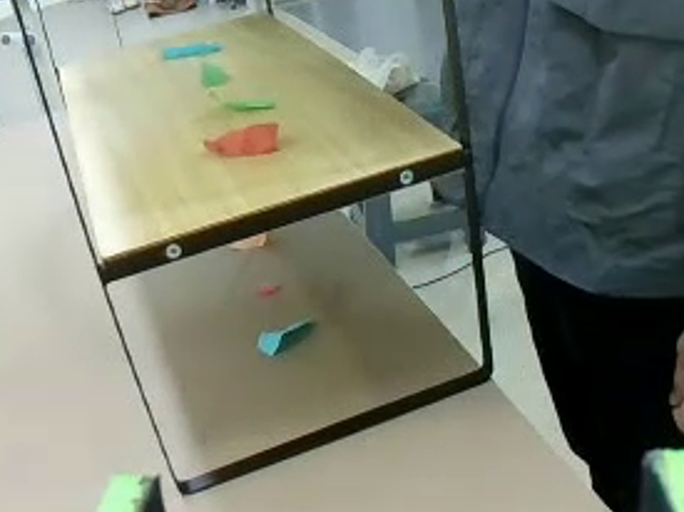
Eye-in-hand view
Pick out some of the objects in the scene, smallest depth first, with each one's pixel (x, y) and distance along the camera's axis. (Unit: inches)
red paper scrap: [244, 140]; 20.7 in
green paper scrap: [272, 344]; 24.4 in

